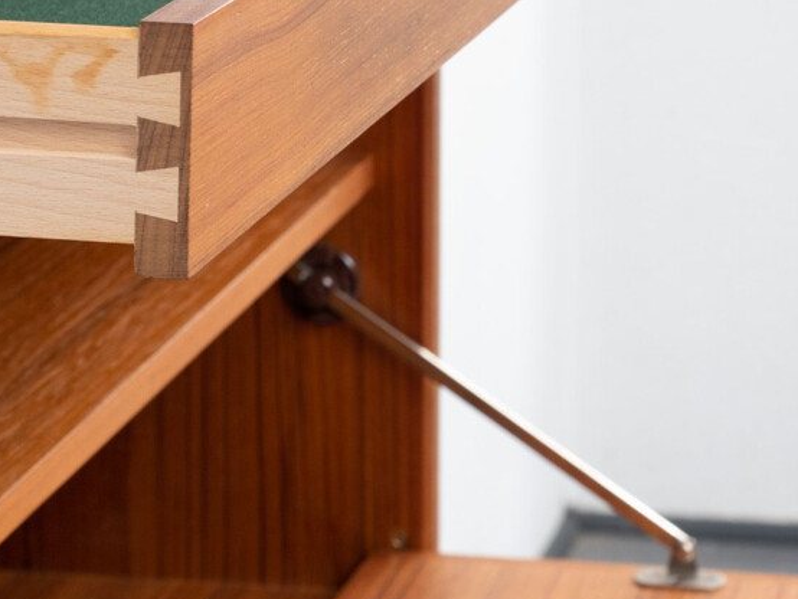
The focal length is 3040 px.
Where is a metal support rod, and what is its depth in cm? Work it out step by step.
Pixel: (522, 429)
Opposite edges: (297, 265), (716, 585)
Apparent size = √((716 − 297)² + (585 − 265)²) = 527 px
True size ≈ 27.3 cm
Distance = focal length × true size / apparent size = 3040 × 27.3 / 527 = 157.5 cm
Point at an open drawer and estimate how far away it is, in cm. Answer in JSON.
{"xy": [94, 25], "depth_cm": 87.1}
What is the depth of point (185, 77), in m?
0.783
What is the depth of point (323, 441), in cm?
163.1
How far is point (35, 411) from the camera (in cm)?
112.1
